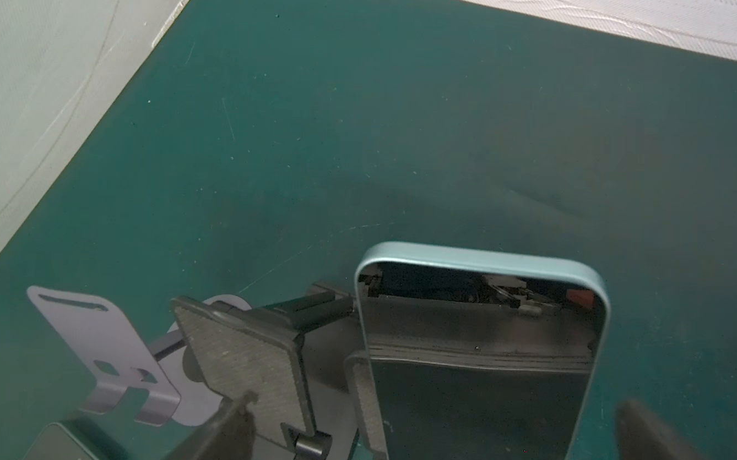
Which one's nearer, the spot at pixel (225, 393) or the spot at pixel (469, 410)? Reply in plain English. Comparing the spot at pixel (225, 393) with the spot at pixel (469, 410), the nearer to the camera is the spot at pixel (469, 410).
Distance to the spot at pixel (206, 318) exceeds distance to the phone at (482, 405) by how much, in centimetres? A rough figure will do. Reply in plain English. Depth-wise, the spot at pixel (206, 318) exceeds the phone at (482, 405) by 6 centimetres.
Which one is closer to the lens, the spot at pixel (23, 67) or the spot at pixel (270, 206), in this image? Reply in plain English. In the depth comparison of the spot at pixel (23, 67) and the spot at pixel (270, 206), the closer one is the spot at pixel (270, 206).
